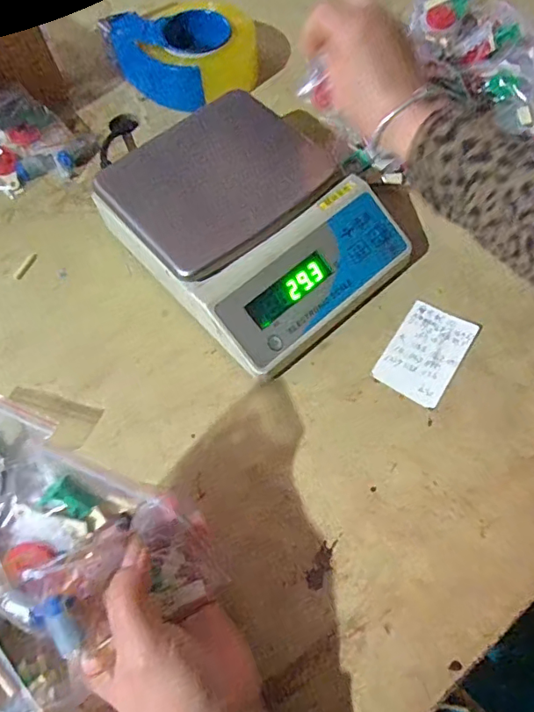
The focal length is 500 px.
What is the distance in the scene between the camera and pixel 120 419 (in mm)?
425

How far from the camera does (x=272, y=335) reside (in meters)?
0.42

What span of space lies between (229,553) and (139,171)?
0.32m

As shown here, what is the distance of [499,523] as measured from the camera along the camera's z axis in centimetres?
37.0

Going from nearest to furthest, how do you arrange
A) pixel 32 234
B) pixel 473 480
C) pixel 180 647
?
1. pixel 180 647
2. pixel 473 480
3. pixel 32 234

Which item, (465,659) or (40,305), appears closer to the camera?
(465,659)

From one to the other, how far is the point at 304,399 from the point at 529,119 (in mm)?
386

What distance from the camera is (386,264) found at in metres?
0.45

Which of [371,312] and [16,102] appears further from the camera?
[16,102]

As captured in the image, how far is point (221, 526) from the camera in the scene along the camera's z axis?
0.38 m

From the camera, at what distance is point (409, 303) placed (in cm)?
46.0

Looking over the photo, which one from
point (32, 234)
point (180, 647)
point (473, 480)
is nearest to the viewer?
point (180, 647)

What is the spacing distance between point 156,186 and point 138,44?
251 millimetres

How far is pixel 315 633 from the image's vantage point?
347mm

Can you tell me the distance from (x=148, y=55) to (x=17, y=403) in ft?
1.36

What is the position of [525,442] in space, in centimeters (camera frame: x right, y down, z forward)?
(20.4, 6.9, 39.7)

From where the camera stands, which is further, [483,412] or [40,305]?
[40,305]

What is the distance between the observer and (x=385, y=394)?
0.42 m

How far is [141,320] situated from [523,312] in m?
0.35

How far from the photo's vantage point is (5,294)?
1.614ft

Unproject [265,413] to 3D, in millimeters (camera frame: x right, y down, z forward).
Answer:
(-1, 48, 422)

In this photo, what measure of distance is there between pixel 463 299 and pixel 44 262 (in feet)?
1.34

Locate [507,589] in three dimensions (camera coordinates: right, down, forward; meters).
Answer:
(0.167, 0.162, 0.351)
